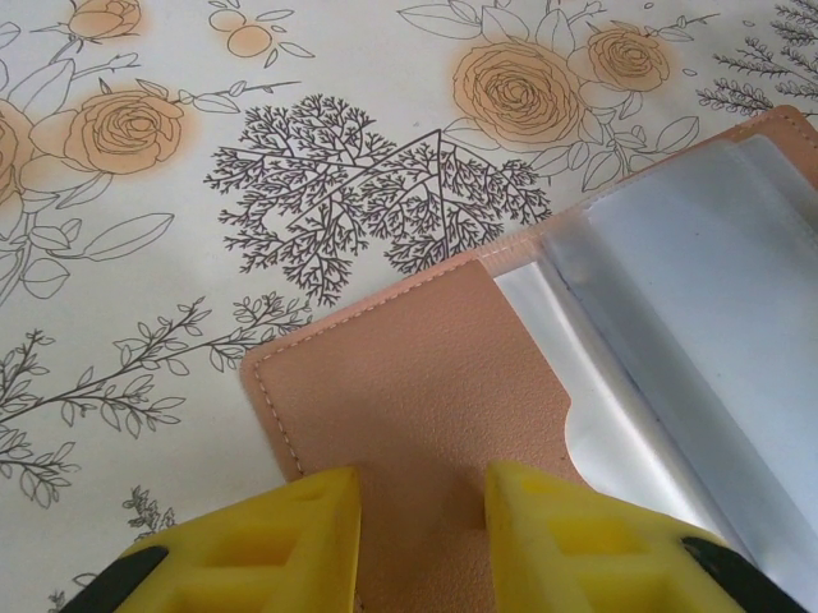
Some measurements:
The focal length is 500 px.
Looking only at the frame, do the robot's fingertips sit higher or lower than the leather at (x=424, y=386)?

Lower.

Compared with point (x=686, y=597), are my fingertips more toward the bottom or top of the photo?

Top.

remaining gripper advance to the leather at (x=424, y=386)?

0.019m.

